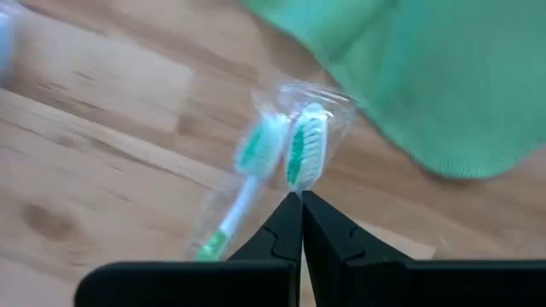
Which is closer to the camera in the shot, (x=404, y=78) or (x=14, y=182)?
(x=404, y=78)

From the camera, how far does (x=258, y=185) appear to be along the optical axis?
14.0cm

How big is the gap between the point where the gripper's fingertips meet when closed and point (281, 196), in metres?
0.032

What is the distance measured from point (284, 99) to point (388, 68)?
0.049 metres

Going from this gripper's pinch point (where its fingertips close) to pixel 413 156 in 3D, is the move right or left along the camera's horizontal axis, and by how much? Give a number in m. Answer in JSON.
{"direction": "right", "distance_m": 0.053}

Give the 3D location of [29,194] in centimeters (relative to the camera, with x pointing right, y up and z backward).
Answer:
(-14.0, -2.4, -15.4)

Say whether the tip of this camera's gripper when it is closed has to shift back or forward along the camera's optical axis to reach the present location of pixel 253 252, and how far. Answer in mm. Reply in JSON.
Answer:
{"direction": "back", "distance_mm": 49}

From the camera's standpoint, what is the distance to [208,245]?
0.146m

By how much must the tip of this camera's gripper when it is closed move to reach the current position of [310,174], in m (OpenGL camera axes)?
(0.005, 0.008, -0.026)

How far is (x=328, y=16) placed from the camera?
12.1cm

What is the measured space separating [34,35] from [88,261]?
0.125 metres

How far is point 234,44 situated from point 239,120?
0.037 metres

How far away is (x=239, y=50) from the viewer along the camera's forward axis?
0.135m

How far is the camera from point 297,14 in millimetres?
123

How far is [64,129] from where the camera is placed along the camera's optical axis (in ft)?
0.485

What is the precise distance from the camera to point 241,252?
6.1 cm

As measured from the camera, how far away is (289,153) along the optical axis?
134mm

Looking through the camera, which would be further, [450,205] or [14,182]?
[14,182]

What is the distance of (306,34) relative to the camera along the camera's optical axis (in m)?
0.123

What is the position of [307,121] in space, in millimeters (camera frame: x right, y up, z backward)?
(14, 15, -131)

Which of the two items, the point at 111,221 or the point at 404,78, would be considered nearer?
the point at 404,78

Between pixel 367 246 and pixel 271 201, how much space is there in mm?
81

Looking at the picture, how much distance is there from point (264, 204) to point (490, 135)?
0.109m

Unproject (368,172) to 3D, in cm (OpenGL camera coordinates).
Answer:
(4.3, -1.0, -13.4)

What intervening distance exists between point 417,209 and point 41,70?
0.207m
